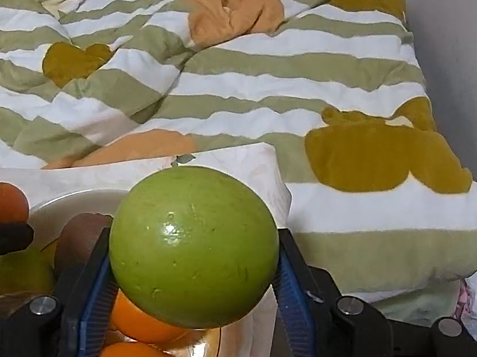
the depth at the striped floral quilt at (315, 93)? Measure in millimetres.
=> The distance between the lens and the striped floral quilt at (315, 93) is 578mm.
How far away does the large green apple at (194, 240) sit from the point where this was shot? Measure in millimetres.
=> The distance from the camera to the large green apple at (194, 240) is 91mm.
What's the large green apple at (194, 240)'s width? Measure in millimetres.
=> A gripper closing on the large green apple at (194, 240) needs an opening of about 50mm.
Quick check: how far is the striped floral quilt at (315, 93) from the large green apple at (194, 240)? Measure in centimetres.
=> distance from the striped floral quilt at (315, 93) to the large green apple at (194, 240) is roughly 54.3cm
